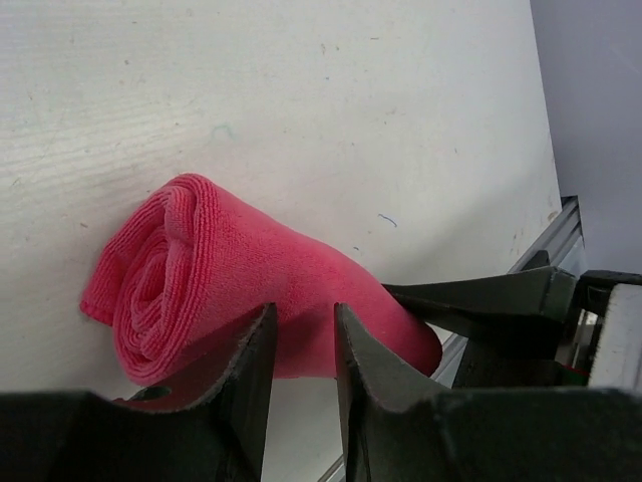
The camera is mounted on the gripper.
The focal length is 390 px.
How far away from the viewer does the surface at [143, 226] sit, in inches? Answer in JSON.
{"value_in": 6.2}
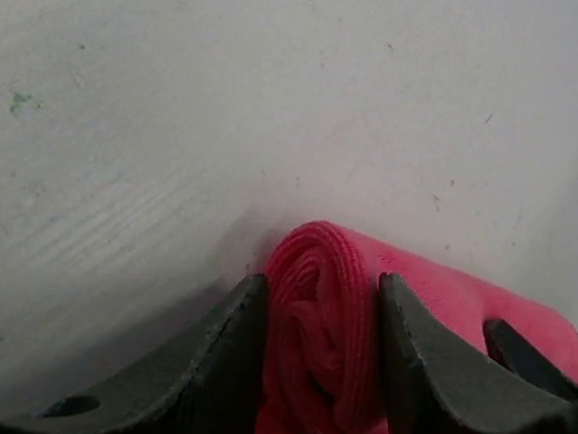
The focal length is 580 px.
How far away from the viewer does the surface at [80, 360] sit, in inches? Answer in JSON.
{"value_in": 5.1}
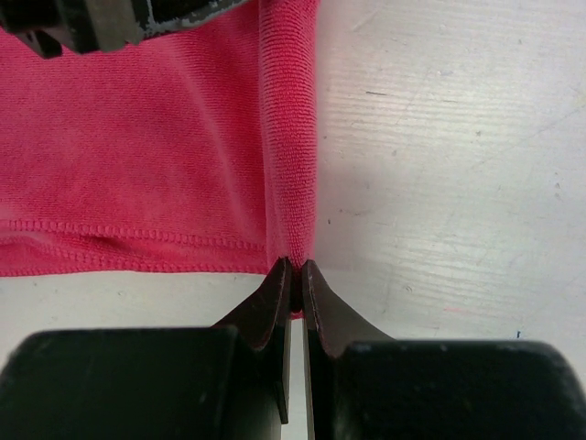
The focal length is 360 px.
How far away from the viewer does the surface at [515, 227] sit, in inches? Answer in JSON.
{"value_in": 6.9}
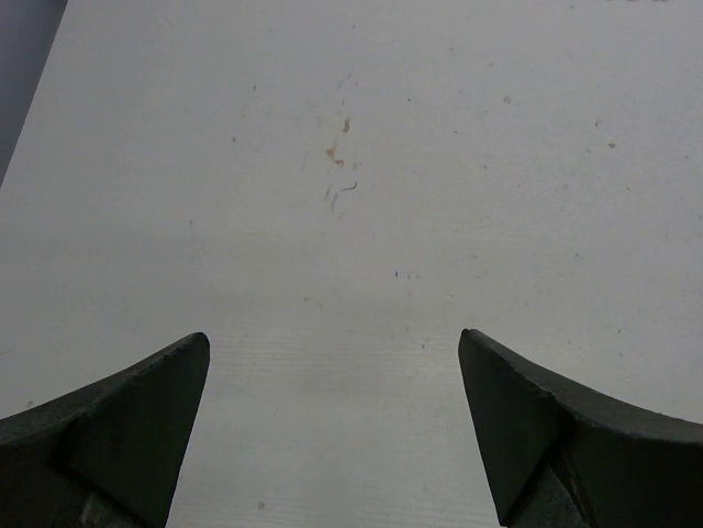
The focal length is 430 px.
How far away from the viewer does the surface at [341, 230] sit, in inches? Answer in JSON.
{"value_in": 14.7}
